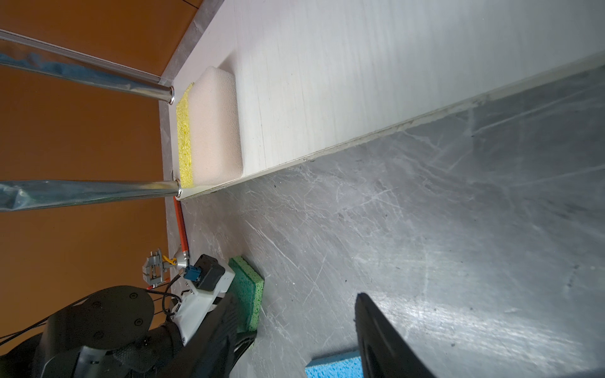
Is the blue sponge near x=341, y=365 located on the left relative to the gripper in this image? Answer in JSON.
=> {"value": false}
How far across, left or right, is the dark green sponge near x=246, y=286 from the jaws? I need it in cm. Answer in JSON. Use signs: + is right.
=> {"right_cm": -7.6}
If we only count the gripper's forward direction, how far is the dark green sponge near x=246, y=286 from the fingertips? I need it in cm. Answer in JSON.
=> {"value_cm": 15.9}
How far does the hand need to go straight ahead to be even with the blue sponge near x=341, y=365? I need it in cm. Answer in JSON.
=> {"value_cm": 5.1}
